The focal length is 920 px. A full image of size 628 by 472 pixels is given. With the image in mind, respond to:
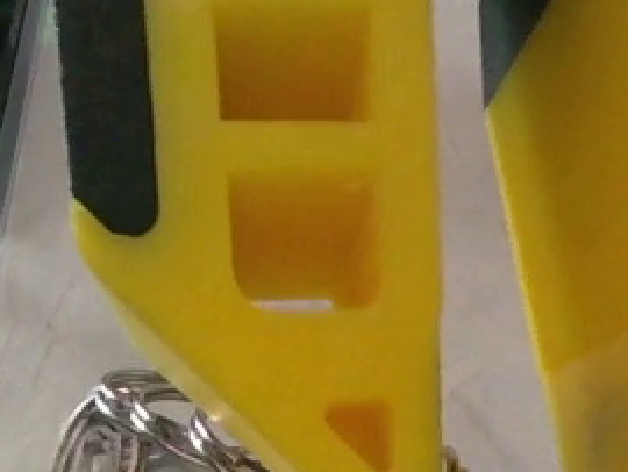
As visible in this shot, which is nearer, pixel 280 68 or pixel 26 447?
pixel 280 68

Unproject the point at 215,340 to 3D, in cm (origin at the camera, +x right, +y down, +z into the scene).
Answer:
(-0.7, 0.8, 6.5)

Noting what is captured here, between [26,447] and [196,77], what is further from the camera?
[26,447]

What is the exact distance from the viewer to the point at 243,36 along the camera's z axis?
6.6 cm

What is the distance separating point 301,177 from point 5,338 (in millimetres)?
292

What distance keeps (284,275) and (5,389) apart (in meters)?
0.269

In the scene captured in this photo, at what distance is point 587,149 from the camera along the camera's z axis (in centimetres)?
8.6

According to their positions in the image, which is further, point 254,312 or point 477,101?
point 477,101

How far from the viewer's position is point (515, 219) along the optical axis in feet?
0.357

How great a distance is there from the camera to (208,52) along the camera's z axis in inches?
2.51

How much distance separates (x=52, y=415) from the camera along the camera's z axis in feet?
1.028

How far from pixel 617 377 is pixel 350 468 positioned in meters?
0.026

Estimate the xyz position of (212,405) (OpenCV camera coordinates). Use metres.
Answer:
(-0.008, 0.013, 0.069)

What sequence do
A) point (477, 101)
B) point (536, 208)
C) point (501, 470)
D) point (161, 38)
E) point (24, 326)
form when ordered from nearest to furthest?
point (161, 38) → point (536, 208) → point (501, 470) → point (24, 326) → point (477, 101)

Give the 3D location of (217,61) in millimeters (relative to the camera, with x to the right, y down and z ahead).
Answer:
(-7, -12, 67)

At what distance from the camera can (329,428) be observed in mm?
67

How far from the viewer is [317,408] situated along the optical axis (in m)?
0.066

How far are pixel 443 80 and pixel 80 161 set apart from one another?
0.333 meters

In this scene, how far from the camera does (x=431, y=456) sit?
0.068m

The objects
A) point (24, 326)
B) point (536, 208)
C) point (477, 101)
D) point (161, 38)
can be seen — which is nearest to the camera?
point (161, 38)

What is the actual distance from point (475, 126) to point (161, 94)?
31.7 centimetres

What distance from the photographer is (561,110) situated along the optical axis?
3.67 inches
